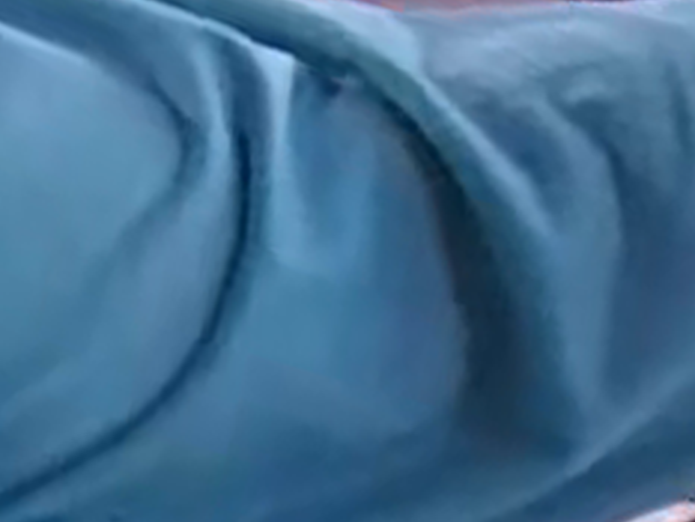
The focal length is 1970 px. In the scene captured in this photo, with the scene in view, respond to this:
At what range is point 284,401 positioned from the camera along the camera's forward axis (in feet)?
1.082

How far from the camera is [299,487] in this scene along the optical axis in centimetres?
34.3

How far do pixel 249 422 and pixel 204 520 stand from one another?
0.024 meters

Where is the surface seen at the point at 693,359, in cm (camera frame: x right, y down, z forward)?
(6.1, 1.7, 34.5)

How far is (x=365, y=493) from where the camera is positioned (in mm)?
345

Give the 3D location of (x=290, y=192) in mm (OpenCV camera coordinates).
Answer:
(-9, -11, 334)

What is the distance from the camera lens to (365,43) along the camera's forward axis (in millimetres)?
367

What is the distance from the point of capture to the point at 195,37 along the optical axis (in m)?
0.340

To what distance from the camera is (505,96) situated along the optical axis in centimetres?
36.7

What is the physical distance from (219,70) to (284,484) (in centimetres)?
7.2

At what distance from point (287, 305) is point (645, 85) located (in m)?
0.086

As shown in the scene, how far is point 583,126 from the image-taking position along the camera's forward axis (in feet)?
1.184

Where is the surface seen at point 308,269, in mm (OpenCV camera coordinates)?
(-6, 2, 329)

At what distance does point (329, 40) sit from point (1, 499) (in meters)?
0.103

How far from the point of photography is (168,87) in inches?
13.32

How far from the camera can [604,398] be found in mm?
342
